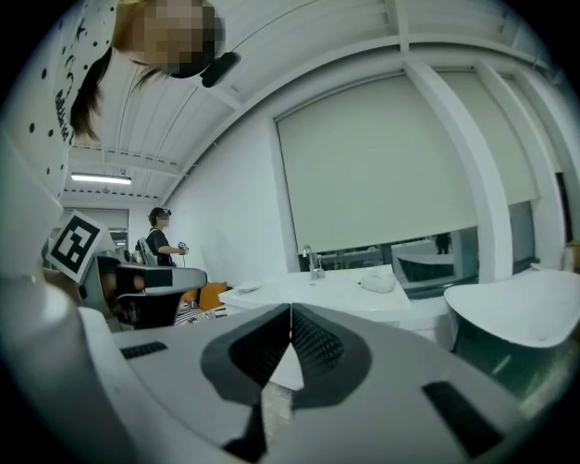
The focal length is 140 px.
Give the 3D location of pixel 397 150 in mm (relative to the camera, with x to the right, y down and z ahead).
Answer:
(835, -643, 831)

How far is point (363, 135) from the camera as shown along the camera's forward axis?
956mm

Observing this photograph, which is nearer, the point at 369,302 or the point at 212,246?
the point at 369,302

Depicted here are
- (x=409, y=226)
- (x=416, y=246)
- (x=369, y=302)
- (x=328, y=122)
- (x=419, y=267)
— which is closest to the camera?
(x=369, y=302)

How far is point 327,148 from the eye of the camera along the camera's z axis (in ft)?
3.664

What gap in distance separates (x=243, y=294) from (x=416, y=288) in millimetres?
1460

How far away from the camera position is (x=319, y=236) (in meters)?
1.179

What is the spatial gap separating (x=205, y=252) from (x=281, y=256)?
4.295ft

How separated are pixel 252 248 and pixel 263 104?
1658 millimetres

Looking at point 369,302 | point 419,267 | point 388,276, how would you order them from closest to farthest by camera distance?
point 369,302 < point 388,276 < point 419,267

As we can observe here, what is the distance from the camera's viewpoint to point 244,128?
143.8cm

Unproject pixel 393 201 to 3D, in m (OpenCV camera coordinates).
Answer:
(0.766, -0.231, 0.877)

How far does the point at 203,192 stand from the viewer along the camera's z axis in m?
1.869

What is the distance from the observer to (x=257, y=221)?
1293mm

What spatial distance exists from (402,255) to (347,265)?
738 mm

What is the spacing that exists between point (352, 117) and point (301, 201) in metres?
0.929

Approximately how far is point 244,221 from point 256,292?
75.3 centimetres

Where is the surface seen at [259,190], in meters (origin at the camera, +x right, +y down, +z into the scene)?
(-0.291, -0.392, 1.286)

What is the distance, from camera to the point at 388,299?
0.448 m

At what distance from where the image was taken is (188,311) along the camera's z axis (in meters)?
1.385

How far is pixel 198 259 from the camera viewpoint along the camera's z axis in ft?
6.432

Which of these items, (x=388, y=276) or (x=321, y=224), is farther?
(x=321, y=224)
